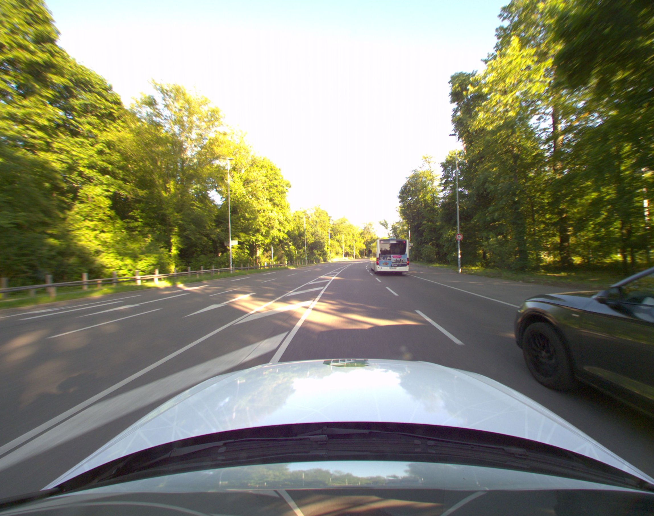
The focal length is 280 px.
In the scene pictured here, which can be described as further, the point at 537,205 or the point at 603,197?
the point at 537,205

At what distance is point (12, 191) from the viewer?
1510cm

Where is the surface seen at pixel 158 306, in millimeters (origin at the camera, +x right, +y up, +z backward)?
(-5802, -1651, -9905)

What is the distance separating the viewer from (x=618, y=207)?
1185 centimetres

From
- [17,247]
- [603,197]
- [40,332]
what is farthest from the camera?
[17,247]

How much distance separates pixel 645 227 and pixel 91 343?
22.6 meters

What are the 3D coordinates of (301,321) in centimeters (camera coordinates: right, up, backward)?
(-60, -154, -684)

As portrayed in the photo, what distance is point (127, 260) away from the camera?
19923 millimetres

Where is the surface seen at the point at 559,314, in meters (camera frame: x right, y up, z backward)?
(2.50, -0.60, -2.83)

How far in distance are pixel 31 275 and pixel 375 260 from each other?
21038 mm

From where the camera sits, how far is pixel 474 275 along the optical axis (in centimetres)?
2108

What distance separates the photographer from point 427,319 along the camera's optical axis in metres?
6.76

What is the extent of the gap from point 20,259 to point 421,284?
20.4 meters

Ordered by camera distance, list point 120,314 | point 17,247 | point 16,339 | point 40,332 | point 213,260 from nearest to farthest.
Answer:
1. point 16,339
2. point 40,332
3. point 120,314
4. point 17,247
5. point 213,260

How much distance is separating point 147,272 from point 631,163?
92.1 feet

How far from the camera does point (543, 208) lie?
1769 cm

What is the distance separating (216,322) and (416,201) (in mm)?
42312

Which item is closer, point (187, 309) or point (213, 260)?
point (187, 309)

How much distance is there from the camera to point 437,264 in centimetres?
3695

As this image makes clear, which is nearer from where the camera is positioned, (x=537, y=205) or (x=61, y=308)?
(x=61, y=308)

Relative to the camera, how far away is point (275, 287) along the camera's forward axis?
1512 centimetres

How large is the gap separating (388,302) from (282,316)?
3.77 m

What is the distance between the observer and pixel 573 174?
1367 centimetres
